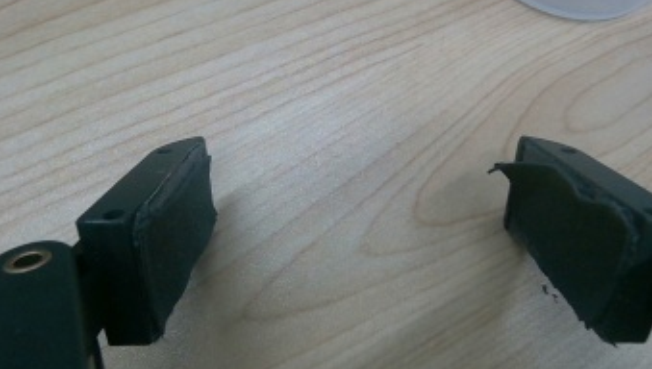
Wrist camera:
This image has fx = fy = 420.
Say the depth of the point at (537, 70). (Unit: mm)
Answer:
125 millimeters or so.
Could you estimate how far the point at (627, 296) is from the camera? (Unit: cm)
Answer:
It's 6.7 centimeters away.
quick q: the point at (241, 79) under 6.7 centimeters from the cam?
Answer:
nope
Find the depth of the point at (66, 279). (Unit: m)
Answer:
It's about 0.058 meters away.
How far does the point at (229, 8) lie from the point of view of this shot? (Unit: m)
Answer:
0.135 meters from the camera.
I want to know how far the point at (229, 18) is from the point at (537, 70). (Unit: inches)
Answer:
It's about 3.8 inches.
